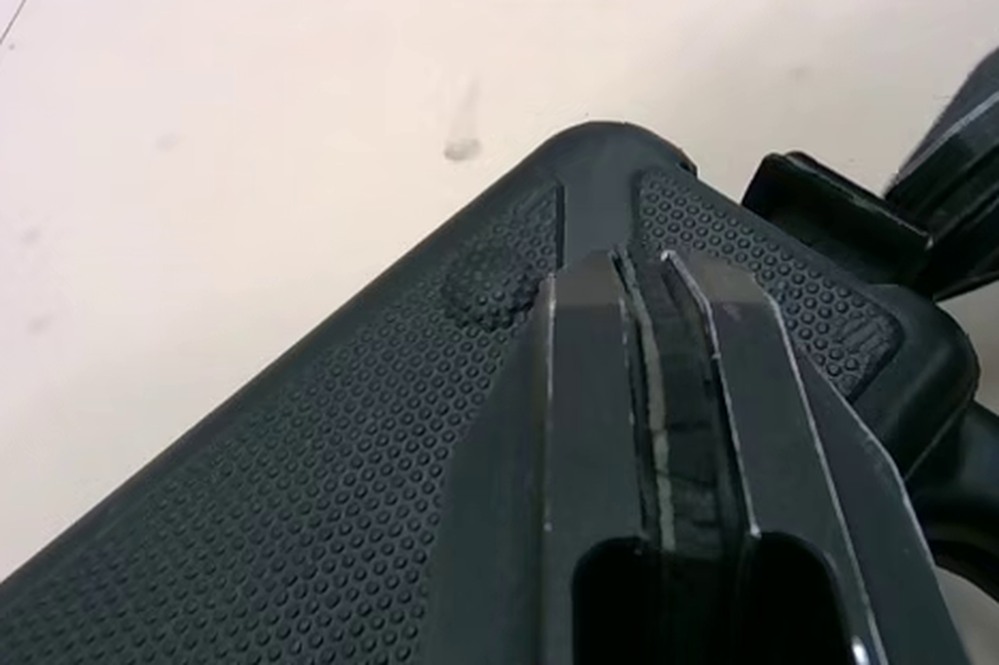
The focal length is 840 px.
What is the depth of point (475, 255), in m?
0.120
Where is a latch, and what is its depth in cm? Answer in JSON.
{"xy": [837, 210], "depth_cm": 13.4}
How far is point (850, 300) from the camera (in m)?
0.111
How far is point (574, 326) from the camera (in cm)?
7.1
